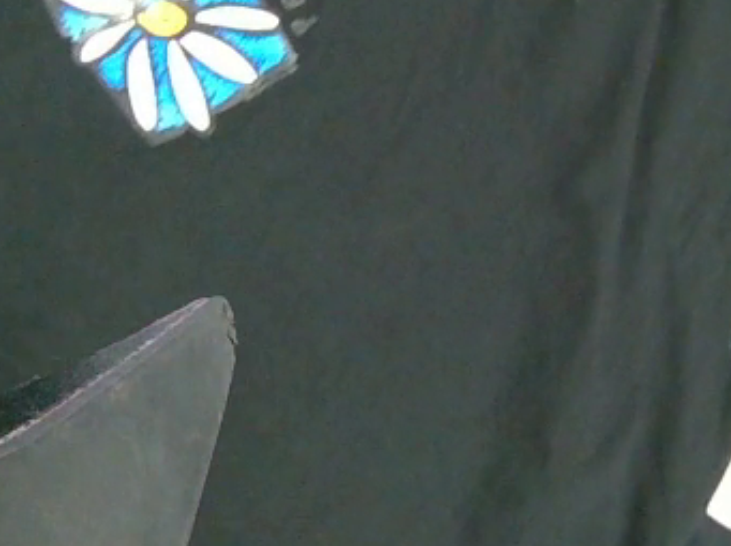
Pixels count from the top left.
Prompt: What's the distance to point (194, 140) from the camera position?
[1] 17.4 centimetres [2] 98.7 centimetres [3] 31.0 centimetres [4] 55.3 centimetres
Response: [3] 31.0 centimetres

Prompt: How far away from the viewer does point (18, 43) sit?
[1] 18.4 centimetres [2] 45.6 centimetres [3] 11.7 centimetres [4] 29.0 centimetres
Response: [4] 29.0 centimetres

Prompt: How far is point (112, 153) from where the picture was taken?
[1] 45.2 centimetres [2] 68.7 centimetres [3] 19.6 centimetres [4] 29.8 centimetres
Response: [4] 29.8 centimetres

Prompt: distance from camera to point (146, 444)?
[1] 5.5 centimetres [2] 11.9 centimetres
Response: [2] 11.9 centimetres

